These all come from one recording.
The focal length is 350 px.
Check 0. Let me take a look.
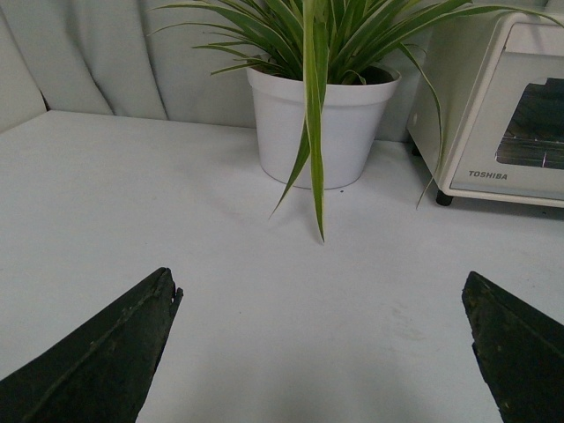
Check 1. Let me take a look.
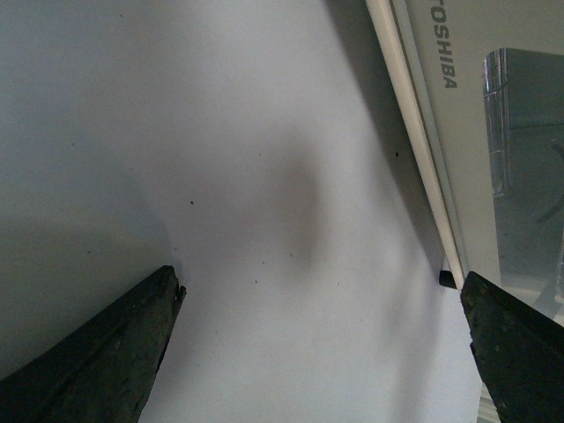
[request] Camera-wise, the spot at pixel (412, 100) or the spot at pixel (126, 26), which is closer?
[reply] the spot at pixel (126, 26)
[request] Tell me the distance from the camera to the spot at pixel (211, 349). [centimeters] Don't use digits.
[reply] eleven centimetres
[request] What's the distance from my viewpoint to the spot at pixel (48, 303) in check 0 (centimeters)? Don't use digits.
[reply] twenty-six centimetres
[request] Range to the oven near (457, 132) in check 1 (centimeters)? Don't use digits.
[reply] seventeen centimetres
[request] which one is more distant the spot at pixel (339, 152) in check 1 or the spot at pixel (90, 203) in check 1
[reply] the spot at pixel (339, 152) in check 1
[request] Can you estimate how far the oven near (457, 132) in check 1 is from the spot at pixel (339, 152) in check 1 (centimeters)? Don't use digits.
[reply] six centimetres
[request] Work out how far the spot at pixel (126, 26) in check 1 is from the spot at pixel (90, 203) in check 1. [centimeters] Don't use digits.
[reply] four centimetres
